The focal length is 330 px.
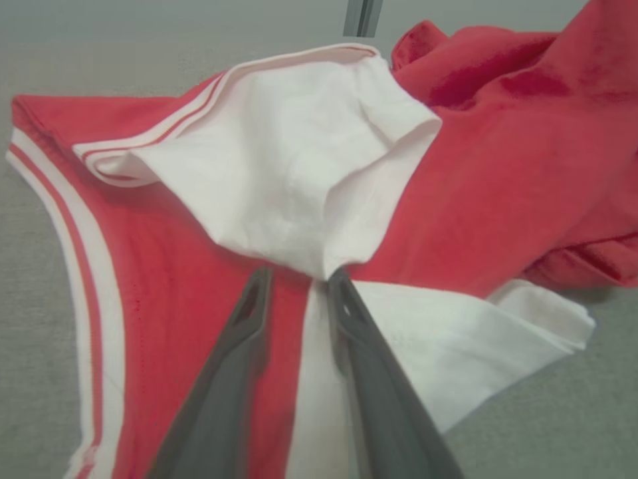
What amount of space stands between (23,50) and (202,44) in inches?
5.63

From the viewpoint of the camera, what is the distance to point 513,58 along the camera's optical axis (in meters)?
0.173

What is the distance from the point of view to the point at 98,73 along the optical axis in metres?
0.229

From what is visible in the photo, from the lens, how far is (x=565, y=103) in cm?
15.5

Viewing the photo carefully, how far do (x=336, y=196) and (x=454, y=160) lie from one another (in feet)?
0.201

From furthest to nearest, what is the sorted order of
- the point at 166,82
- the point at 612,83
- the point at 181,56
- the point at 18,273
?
the point at 181,56 → the point at 166,82 → the point at 612,83 → the point at 18,273

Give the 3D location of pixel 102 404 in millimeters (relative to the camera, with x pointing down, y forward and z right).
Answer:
(52, 95, -68)

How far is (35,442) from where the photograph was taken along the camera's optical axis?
0.088 m

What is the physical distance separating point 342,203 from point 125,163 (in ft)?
0.284

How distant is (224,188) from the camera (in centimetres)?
12.6

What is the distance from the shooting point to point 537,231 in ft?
0.408

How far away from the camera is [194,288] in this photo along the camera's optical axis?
4.63 inches

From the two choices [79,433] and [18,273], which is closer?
[79,433]

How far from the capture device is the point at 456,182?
136mm

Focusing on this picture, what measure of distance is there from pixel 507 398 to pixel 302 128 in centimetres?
12.9

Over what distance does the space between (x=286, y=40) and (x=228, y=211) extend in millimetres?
269

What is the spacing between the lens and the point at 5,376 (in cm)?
9.7

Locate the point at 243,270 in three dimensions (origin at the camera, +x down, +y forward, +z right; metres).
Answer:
(0.012, 0.120, -0.028)

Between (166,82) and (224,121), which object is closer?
(224,121)

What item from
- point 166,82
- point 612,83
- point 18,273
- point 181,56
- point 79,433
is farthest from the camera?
point 181,56

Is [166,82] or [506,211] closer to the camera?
[506,211]

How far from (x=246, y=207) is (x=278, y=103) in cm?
4.9

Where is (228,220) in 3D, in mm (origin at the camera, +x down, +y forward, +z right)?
(-7, 120, -34)
